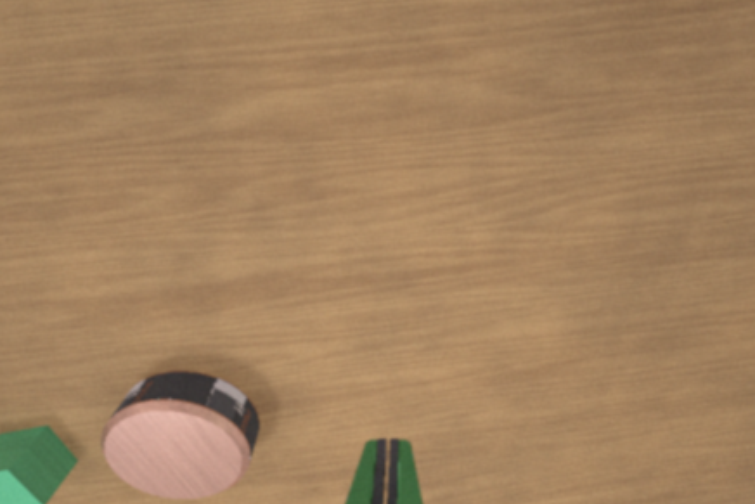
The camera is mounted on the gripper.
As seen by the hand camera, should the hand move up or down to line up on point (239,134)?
up
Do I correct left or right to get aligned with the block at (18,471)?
left
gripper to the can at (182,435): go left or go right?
left
